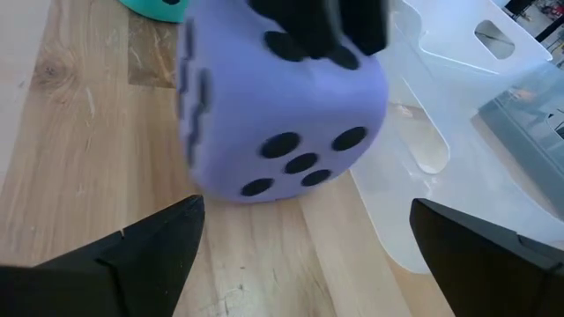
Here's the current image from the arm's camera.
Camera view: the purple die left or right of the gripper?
Left.
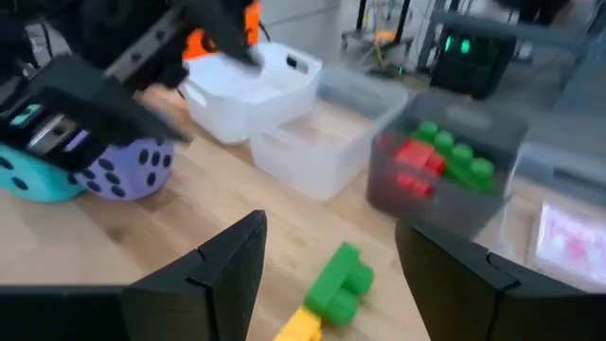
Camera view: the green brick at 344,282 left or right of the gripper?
Right.
